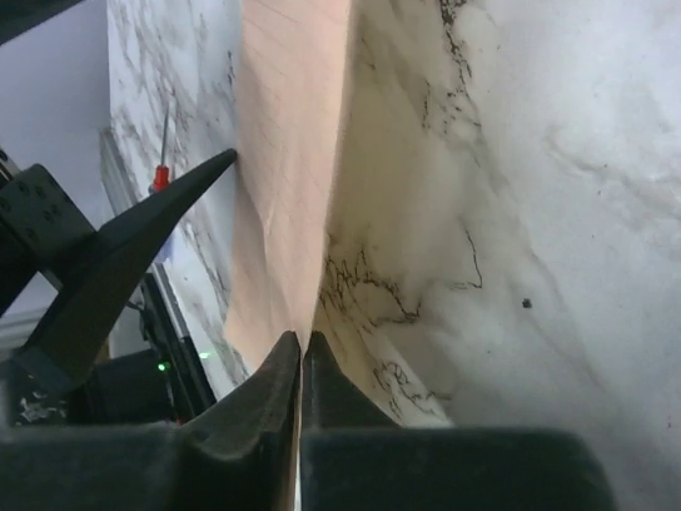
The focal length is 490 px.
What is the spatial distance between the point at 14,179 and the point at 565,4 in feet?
0.67

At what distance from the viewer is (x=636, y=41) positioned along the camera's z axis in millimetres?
82

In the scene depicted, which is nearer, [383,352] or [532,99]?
[532,99]

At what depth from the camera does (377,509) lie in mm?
29

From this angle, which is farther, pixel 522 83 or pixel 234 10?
pixel 234 10

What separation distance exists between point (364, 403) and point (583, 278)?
0.05 meters

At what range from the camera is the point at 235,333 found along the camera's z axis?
0.27 meters

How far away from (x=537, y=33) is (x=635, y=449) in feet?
0.27

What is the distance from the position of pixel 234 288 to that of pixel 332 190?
12.0 cm

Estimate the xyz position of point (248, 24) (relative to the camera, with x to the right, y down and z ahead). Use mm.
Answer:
(-36, -91, 196)

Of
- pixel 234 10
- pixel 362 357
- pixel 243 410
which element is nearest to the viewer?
pixel 243 410

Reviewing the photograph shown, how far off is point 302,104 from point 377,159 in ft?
0.14

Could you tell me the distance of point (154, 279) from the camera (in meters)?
0.44

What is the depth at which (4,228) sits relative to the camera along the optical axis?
0.590ft

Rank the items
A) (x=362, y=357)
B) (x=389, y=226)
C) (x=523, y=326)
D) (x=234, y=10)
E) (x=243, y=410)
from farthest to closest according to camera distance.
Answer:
(x=234, y=10)
(x=362, y=357)
(x=389, y=226)
(x=523, y=326)
(x=243, y=410)

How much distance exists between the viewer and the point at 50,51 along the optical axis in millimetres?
449

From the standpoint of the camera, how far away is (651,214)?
8.4 cm

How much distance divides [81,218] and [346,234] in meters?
0.14

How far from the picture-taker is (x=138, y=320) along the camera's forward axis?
46.1cm

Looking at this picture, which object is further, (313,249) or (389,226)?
(313,249)

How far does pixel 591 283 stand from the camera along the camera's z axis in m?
0.09

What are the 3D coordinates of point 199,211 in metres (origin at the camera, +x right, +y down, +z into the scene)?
(-0.084, -0.026, 0.292)

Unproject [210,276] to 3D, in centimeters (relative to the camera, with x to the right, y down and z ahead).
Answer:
(-7.9, 1.3, 29.6)
